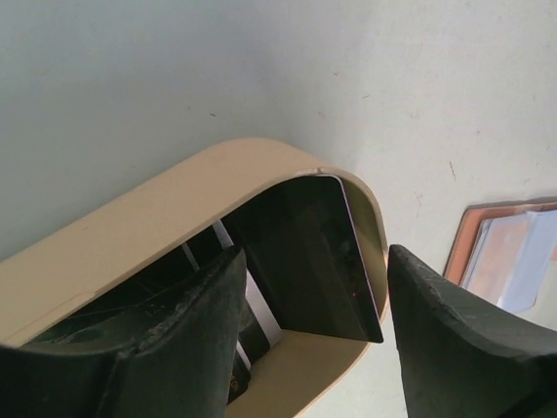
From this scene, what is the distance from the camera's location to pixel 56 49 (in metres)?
0.114

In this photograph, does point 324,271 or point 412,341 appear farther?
point 324,271

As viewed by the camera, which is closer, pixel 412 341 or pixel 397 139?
pixel 412 341

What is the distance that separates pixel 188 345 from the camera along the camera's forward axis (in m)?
0.088

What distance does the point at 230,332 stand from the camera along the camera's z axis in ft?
0.415

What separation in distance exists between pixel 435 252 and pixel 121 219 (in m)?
0.198

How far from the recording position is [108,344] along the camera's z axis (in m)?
0.070

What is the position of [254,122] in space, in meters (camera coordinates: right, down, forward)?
(-0.008, -0.031, 0.152)

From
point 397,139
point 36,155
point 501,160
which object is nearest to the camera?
point 36,155

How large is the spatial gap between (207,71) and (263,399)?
124mm

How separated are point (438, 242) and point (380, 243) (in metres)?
0.124

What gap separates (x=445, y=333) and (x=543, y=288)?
0.400m

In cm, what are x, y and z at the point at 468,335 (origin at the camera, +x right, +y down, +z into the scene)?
(3.3, 2.2, 6.9)

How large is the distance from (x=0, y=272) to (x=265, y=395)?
103 millimetres

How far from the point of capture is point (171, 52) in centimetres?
12.8

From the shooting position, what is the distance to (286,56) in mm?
148

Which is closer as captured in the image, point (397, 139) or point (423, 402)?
point (423, 402)

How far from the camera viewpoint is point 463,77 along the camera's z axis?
203 mm

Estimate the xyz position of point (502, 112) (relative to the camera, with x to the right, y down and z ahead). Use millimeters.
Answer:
(133, -57, 234)

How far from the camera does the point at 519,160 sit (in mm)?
268

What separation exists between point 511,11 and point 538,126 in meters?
0.094

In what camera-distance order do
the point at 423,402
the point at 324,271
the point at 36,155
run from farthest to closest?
the point at 324,271 → the point at 36,155 → the point at 423,402

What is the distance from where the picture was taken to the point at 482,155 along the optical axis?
0.788ft
